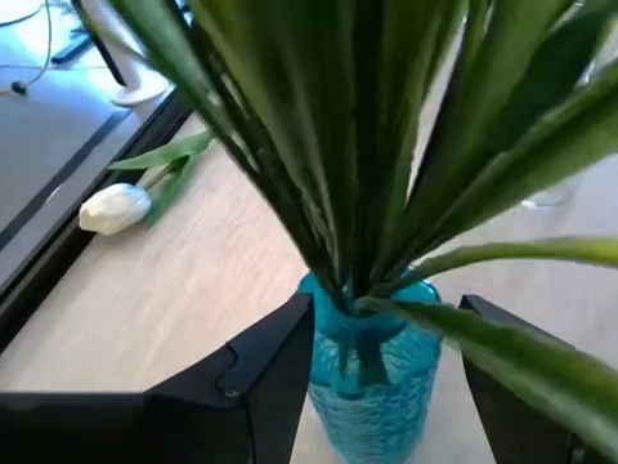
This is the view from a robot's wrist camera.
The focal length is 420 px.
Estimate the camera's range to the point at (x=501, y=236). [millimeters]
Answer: That's 281 mm.
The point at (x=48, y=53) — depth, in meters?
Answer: Depth: 2.197 m.
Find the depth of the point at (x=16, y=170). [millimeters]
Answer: 1686 mm or so.
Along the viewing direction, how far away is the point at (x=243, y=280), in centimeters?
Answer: Approximately 29.4 cm.
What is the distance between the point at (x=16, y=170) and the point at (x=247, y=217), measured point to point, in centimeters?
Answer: Just about 172.8 cm.
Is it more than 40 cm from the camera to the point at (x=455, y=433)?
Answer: nope
